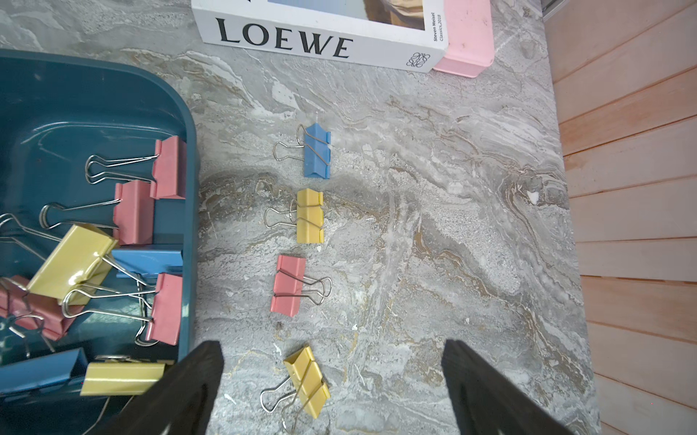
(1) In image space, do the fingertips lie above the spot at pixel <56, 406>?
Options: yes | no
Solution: yes
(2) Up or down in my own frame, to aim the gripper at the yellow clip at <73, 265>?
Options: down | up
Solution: down
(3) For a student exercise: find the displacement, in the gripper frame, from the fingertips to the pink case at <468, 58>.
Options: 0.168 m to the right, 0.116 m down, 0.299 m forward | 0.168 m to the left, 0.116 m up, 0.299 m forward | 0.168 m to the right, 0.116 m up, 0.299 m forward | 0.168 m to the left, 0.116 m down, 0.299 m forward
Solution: 0.168 m to the right, 0.116 m up, 0.299 m forward
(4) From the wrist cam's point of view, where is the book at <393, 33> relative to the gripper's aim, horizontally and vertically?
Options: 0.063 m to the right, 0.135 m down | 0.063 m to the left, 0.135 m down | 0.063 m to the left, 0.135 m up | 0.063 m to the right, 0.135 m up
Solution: 0.063 m to the right, 0.135 m up
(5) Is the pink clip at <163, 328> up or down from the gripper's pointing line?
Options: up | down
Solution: down
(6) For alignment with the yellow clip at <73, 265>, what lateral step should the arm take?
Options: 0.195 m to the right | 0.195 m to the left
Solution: 0.195 m to the left
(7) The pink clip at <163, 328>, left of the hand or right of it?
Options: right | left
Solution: left
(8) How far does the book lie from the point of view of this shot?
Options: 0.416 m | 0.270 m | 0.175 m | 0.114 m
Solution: 0.270 m
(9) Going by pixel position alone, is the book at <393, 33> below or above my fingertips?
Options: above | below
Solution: above
